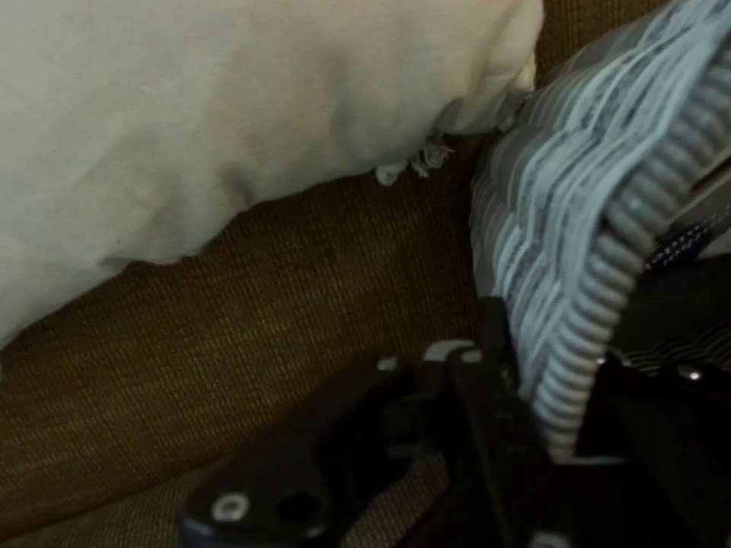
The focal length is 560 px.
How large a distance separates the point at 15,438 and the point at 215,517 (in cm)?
36.8

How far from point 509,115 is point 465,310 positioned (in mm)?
141

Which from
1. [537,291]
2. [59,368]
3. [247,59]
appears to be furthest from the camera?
[59,368]

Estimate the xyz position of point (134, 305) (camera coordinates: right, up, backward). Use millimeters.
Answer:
(-140, -19, -353)

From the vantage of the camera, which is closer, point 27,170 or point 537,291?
point 537,291

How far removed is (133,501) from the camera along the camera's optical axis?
0.377 metres

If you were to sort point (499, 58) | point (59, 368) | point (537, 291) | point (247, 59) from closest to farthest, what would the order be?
point (537, 291)
point (247, 59)
point (499, 58)
point (59, 368)

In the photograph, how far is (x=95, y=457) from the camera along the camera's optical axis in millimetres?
388

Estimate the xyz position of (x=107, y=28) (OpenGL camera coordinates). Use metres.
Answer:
(-0.078, 0.075, -0.178)

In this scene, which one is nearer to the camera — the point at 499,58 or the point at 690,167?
the point at 690,167

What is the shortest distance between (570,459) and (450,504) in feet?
0.083

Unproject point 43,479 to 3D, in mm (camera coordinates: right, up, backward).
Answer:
(-215, -138, -392)

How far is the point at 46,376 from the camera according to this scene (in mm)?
366

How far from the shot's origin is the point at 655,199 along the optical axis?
0.265 ft

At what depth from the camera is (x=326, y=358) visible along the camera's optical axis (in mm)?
373

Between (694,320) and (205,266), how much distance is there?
0.950 ft

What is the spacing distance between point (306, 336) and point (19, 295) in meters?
0.161

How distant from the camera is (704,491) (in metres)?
0.074

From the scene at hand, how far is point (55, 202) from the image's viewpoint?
0.698 ft

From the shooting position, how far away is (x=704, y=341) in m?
0.343

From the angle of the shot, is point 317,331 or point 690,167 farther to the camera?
point 317,331

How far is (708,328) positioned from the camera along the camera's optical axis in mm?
334

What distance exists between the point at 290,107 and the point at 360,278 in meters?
0.160
